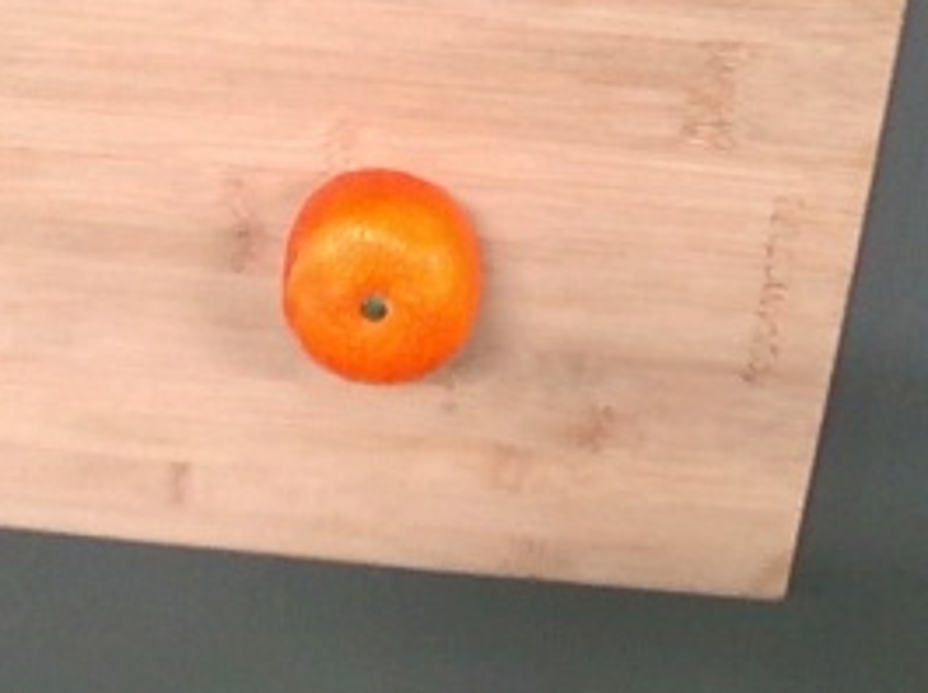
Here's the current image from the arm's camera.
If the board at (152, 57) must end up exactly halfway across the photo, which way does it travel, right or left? Right
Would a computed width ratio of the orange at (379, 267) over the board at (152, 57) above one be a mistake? Yes
